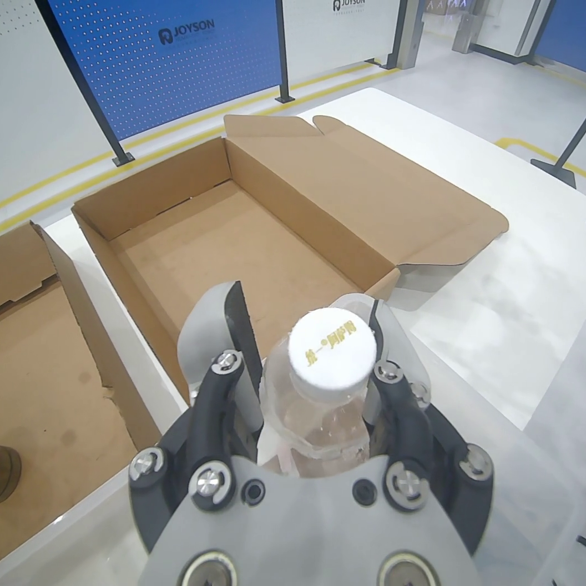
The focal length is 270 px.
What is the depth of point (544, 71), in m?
2.852
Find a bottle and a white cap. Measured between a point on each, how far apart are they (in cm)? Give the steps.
Bottle: at (317, 371), depth: about 10.1 cm
White cap: at (332, 344), depth: about 10.7 cm
Gap across the image: about 1.1 cm
Depth gap = 10.7 - 10.1 = 0.6 cm
Straight-line distance = sqrt(gap across the image^2 + depth gap^2) = sqrt(1.1^2 + 0.6^2) = 1.3 cm
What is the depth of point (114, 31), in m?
1.401
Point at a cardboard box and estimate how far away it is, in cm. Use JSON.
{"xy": [295, 210], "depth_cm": 33.6}
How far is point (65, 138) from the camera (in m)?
1.600
